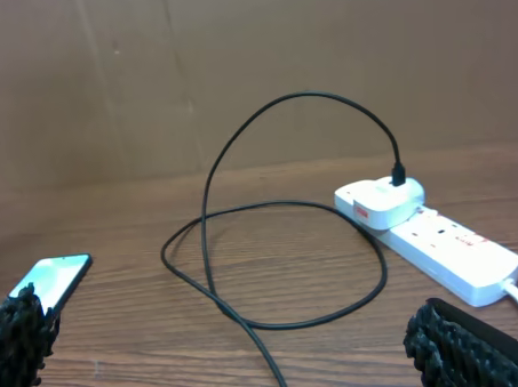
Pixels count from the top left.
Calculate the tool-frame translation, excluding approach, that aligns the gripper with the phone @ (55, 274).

Left: 0.219 m and down: 0.211 m

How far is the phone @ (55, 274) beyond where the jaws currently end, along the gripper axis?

0.276 m

